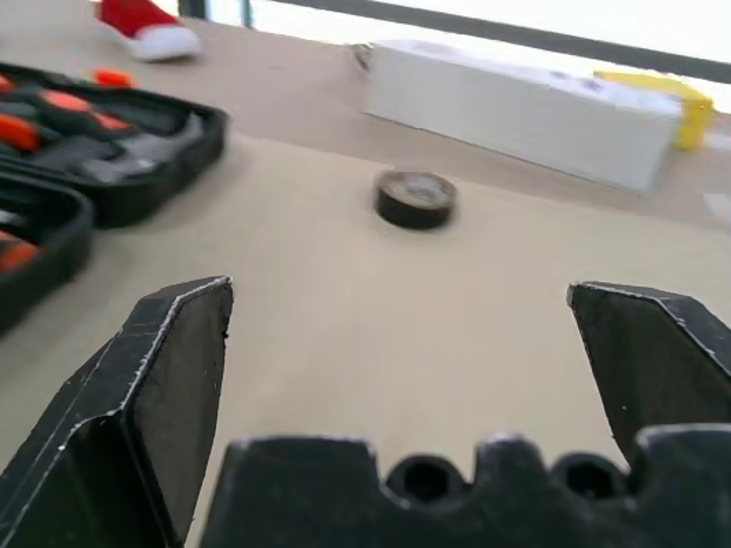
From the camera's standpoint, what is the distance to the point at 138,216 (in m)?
0.30

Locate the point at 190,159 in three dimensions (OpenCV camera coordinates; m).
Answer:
(-0.105, -0.070, 0.329)

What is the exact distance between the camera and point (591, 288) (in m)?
0.10

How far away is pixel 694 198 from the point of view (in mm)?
441

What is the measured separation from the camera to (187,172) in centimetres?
33.0

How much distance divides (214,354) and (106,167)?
0.26m

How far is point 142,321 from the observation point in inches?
2.93

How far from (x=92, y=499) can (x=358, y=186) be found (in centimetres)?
33.0

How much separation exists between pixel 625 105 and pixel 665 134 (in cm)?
3.7

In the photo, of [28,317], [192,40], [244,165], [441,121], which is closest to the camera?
[28,317]

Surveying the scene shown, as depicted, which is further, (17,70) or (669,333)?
(17,70)

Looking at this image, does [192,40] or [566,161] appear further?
[192,40]

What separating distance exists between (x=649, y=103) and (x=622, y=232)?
12.7 centimetres

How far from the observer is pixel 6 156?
28.3 cm

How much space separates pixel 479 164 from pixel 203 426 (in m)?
0.40

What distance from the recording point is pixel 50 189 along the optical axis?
0.26m

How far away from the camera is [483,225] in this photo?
35.3cm

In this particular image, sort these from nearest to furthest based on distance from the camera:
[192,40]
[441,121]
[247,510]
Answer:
[247,510] → [441,121] → [192,40]

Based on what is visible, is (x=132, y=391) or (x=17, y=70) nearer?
(x=132, y=391)

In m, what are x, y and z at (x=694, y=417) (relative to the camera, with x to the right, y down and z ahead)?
(0.042, 0.018, 0.068)

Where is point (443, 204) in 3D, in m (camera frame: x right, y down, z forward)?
(0.049, -0.044, 0.338)

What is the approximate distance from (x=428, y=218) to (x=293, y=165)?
0.12 metres

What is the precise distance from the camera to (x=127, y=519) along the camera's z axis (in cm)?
6.3
